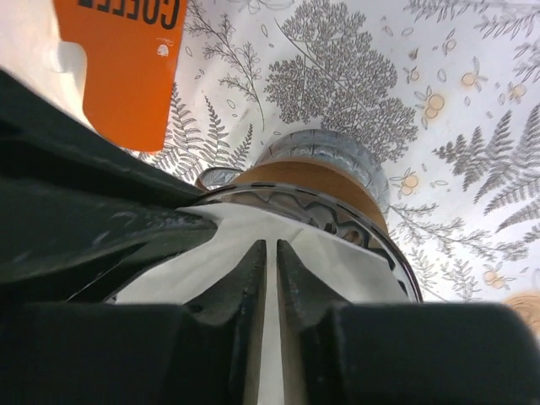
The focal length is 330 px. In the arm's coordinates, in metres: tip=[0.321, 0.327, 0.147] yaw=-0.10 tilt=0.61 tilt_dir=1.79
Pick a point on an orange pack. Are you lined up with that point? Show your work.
Orange pack: pixel (130, 38)
Going straight down, the gripper lands at: (306, 183)
Gap right in the picture ≈ -0.107 m
Gap up in the picture ≈ 0.106 m
Picture right, in the arm's axes = (cos(yaw), sin(yaw)) = (cos(-0.10), sin(-0.10)) = (0.995, -0.100)
Picture up, in the arm's axes = (-sin(yaw), cos(yaw)) = (0.100, 0.995)
Move = gap right × picture right + gap up × picture up = -0.107 × (0.995, -0.100) + 0.106 × (0.100, 0.995) = (-0.096, 0.116) m
Goal = tip + move = (0.321, 0.327) + (-0.096, 0.116) = (0.225, 0.443) m
Length of the move = √((-0.096)² + 0.116²) = 0.151 m
Lined up (within 0.02 m)? 0.151 ≥ 0.02, so no
